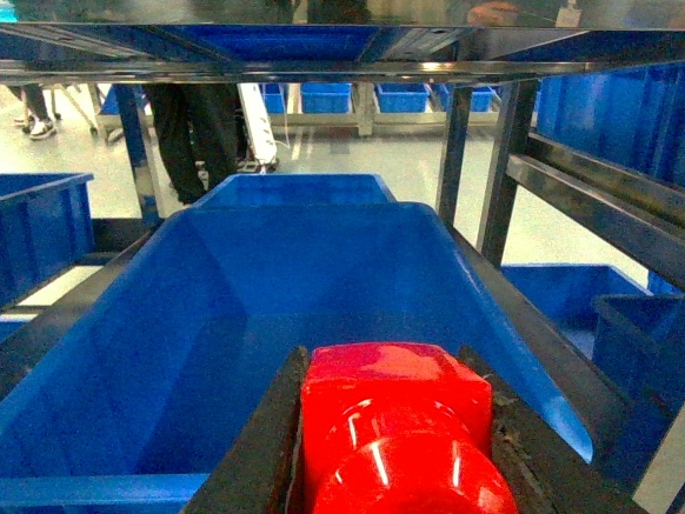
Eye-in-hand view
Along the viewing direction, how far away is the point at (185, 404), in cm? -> around 50.1 cm
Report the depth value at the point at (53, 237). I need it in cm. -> around 89.8 cm
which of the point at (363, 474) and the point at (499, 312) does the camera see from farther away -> the point at (499, 312)
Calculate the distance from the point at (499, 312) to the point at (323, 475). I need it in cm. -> around 33.4 cm
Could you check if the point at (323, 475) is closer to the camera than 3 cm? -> no
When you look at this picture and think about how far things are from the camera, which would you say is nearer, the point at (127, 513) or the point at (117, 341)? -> the point at (127, 513)
